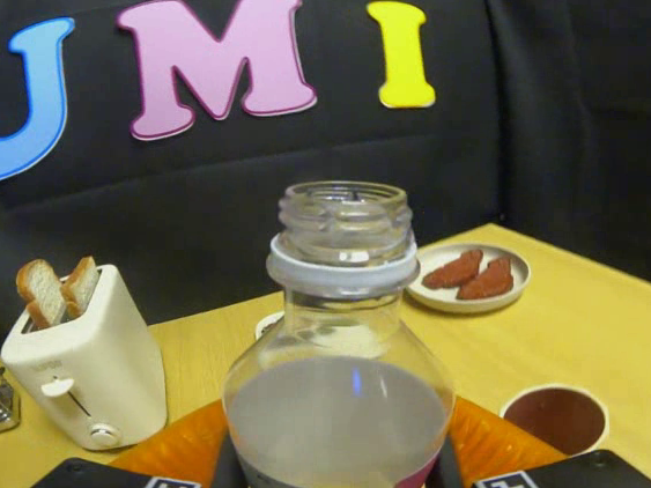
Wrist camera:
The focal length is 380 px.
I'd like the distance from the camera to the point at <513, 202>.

About 1011 millimeters.

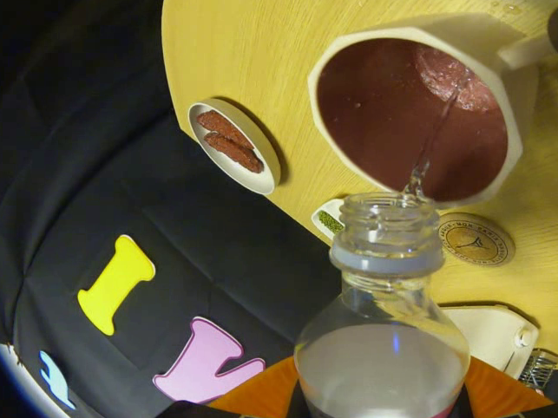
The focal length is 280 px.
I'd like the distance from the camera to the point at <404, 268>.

About 72 millimeters.

